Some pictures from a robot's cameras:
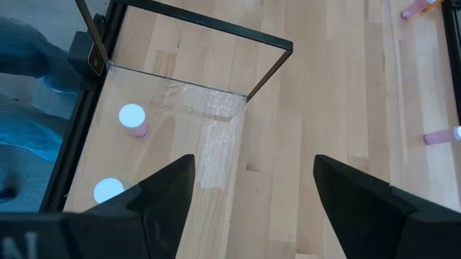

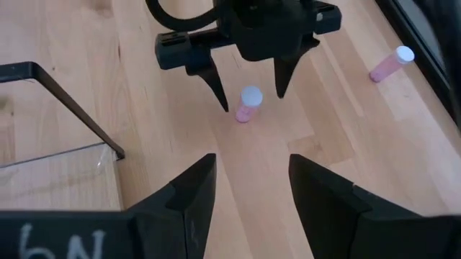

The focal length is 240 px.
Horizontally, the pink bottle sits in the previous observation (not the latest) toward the right.
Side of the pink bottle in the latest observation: right.
